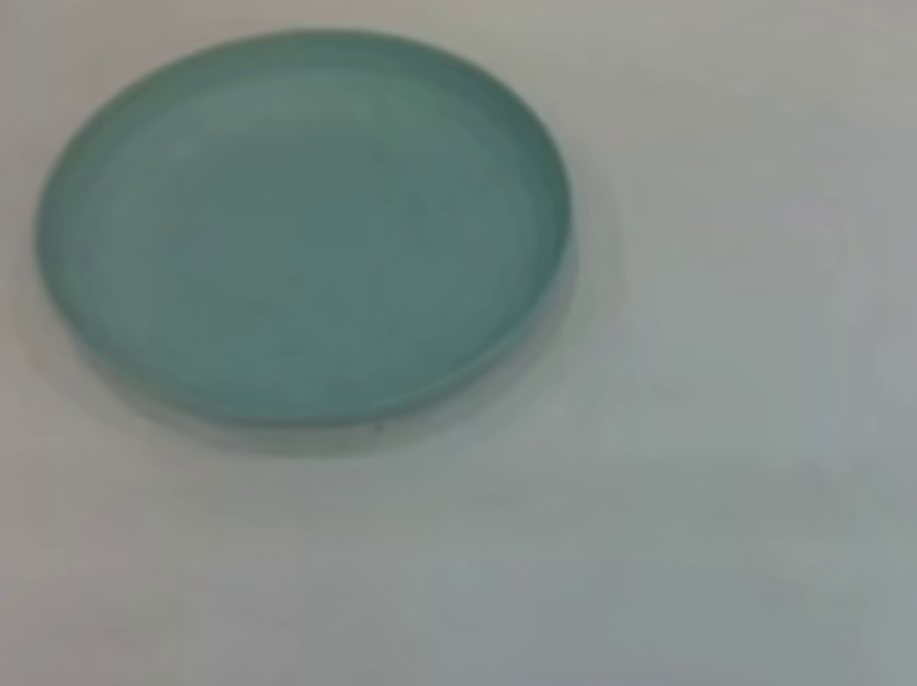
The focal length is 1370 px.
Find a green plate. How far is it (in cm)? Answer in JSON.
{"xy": [306, 229], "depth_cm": 55.4}
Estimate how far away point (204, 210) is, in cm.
55.6
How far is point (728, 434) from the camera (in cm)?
52.1
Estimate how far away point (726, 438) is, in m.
0.520
